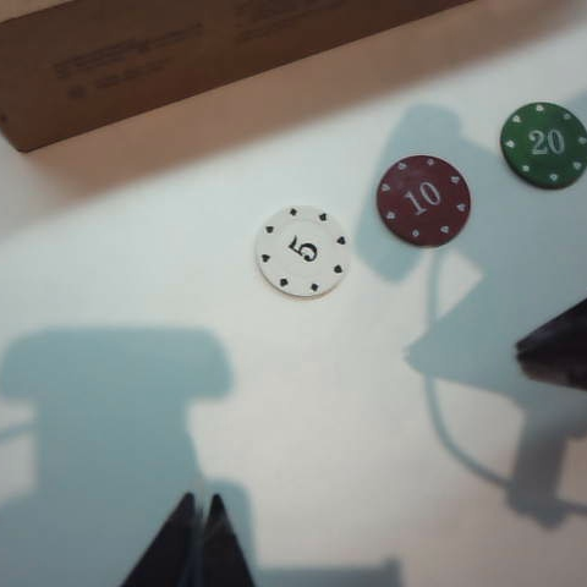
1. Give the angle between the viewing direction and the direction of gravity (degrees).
13 degrees
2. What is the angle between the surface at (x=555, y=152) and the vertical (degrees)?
88 degrees
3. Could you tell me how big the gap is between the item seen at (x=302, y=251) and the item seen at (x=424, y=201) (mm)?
17mm
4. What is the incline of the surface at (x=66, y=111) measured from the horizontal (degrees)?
81 degrees
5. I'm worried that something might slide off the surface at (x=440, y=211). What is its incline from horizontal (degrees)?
0 degrees
